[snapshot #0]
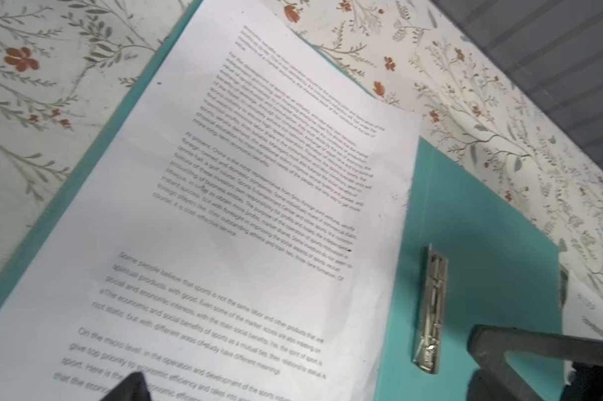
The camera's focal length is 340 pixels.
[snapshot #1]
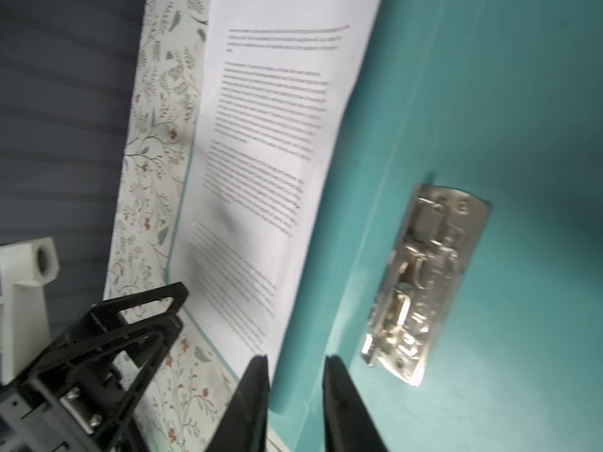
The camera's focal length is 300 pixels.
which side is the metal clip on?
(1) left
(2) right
2
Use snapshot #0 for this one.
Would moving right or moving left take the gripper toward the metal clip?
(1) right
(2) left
1
